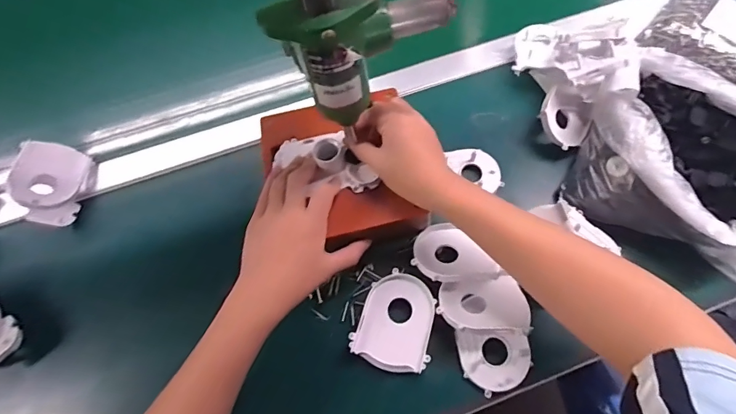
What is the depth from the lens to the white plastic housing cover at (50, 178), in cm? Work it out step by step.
Edges: (65, 145), (30, 221)
Physical span parallel to the image plane ≈ 9.5 cm
Span in the image = √((65 - 30)² + (221 - 145)²) = 84 px
Focal length ≈ 440 px
Depth = focal length × physical span / span in the image = 440 × 9.5 / 84 = 49.8 cm
